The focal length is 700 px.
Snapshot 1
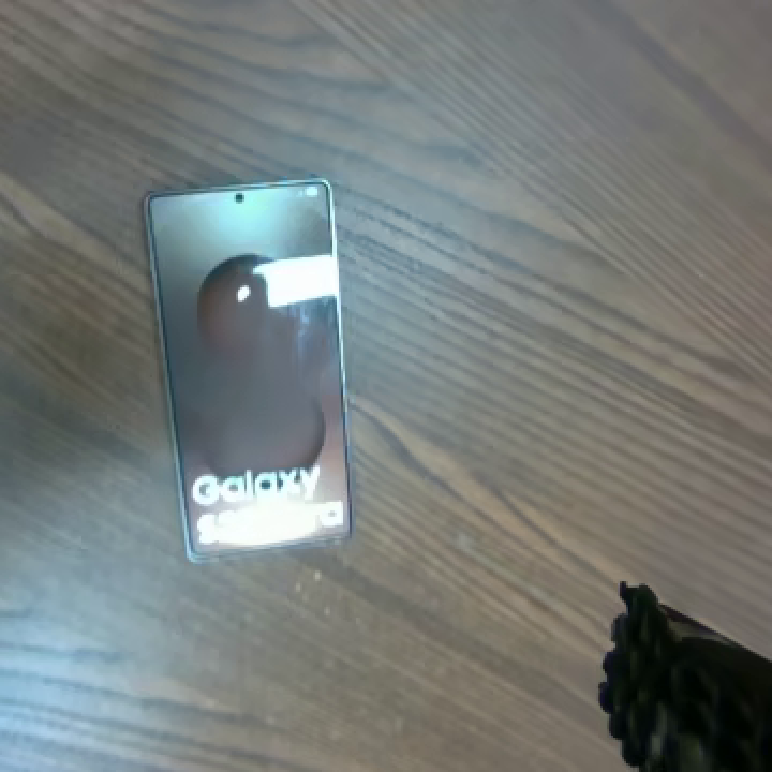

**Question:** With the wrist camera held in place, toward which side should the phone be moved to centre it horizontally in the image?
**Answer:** Right.

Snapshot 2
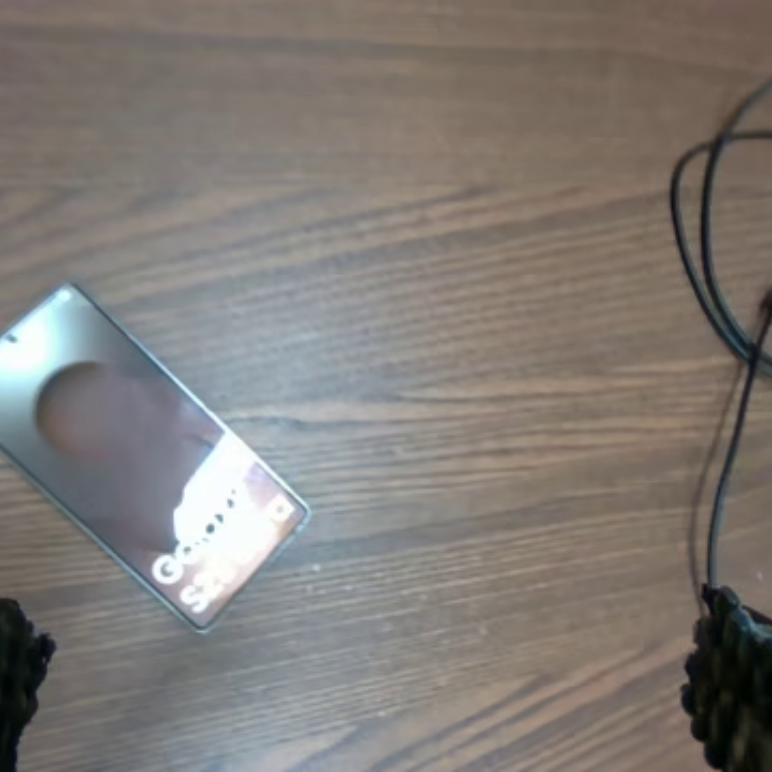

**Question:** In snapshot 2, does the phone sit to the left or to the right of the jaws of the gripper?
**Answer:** Left.

